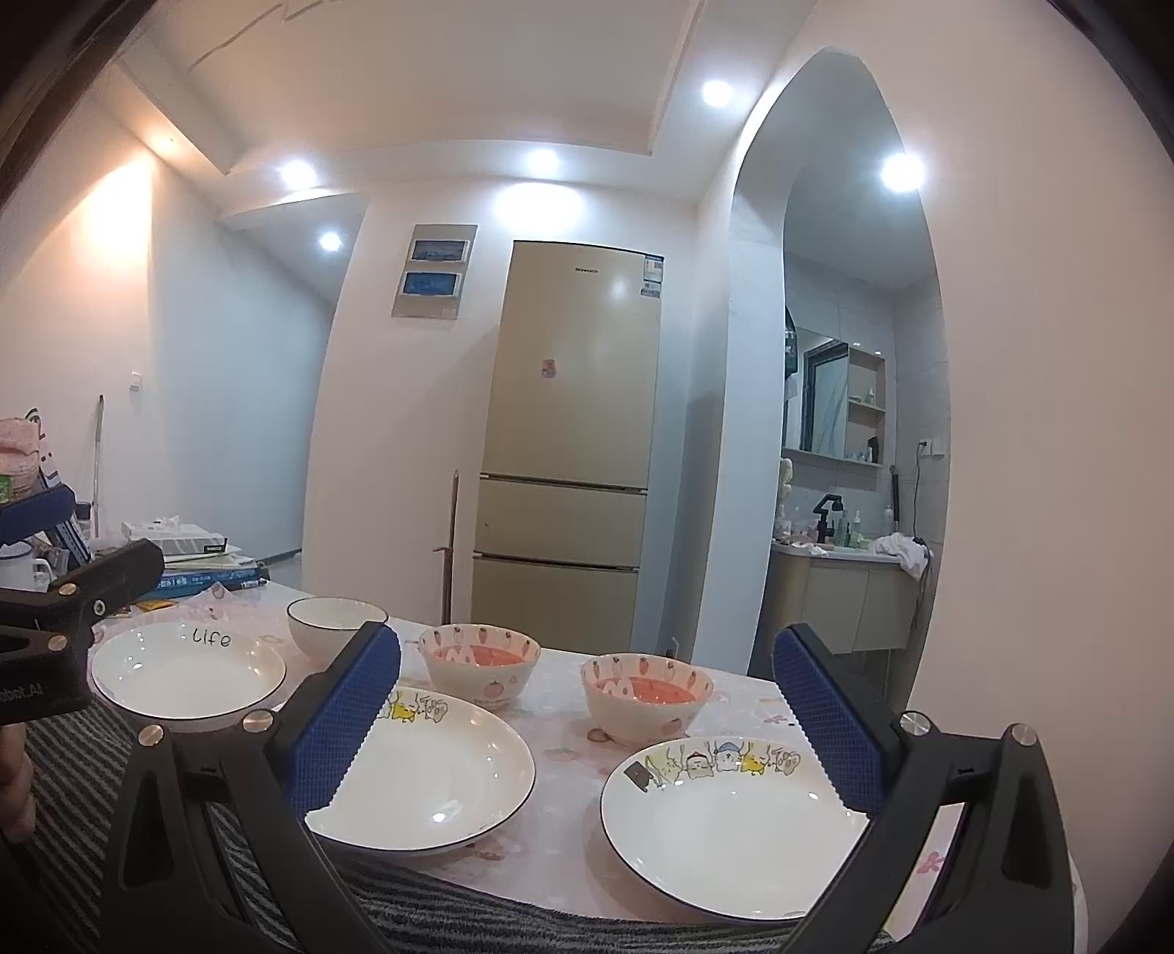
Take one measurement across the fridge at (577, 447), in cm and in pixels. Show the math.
Real size ≈ 50.3 cm
Endpoints: (486, 439), (649, 455)
Apparent size = √((649 - 486)² + (455 - 439)²) = 164 px
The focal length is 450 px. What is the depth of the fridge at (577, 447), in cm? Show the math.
Depth = focal length × real size / apparent size = 450 × 50.3 / 164 = 138.0 cm
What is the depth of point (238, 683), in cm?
30.5
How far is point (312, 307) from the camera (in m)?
3.125
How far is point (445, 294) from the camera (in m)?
1.816
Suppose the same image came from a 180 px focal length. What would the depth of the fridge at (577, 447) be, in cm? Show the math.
Depth = focal length × real size / apparent size = 180 × 50.3 / 164 = 55.2 cm
